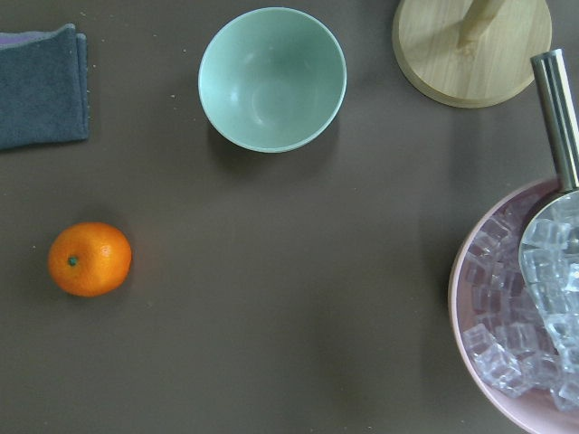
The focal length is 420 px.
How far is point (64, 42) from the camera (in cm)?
44.6
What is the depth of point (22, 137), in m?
0.44
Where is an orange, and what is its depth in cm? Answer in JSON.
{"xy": [89, 255], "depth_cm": 38.3}
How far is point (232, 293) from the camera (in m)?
0.42
